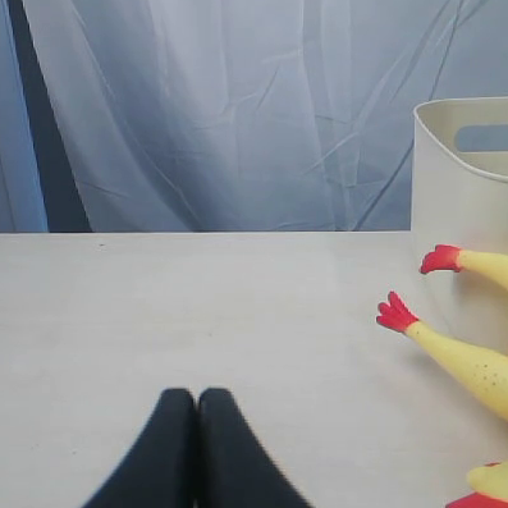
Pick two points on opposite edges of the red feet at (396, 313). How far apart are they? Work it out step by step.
Physical span ~ 2.2 cm
Opposite edges: (382, 326), (405, 305)
Apparent span = sqrt((405 - 382)**2 + (326 - 305)**2) = 31 px
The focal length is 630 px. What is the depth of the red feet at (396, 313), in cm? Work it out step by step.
Depth = focal length * physical span / apparent span = 630 * 2.2 / 31 = 44.7 cm
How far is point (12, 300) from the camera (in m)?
0.590
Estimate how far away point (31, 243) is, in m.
0.703
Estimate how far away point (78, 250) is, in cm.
68.3
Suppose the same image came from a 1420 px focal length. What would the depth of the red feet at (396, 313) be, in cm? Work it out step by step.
Depth = focal length * physical span / apparent span = 1420 * 2.2 / 31 = 100.8 cm
